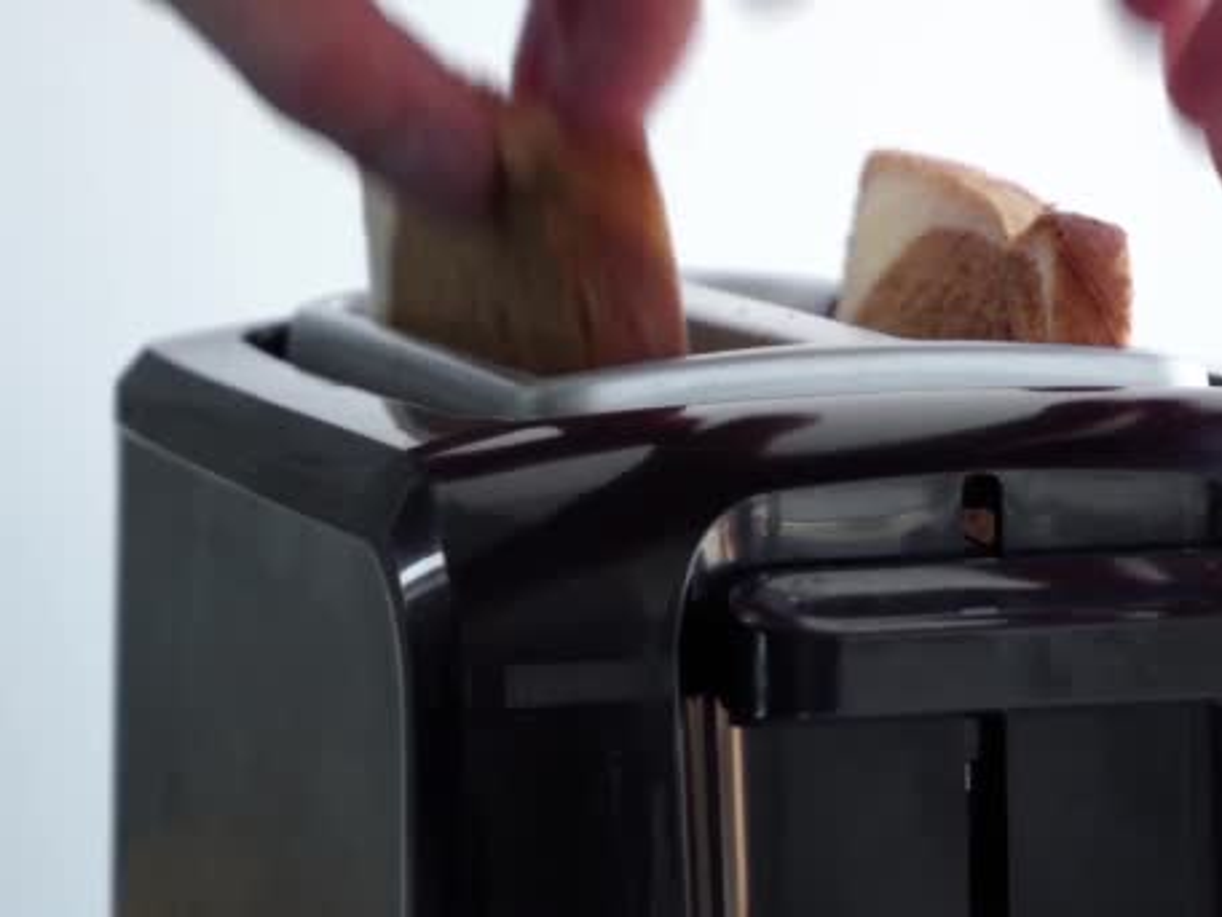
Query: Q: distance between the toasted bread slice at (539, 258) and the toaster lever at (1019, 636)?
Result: About 9.8 centimeters.
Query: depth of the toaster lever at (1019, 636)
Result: It's roughly 52.0 centimeters from the lens.
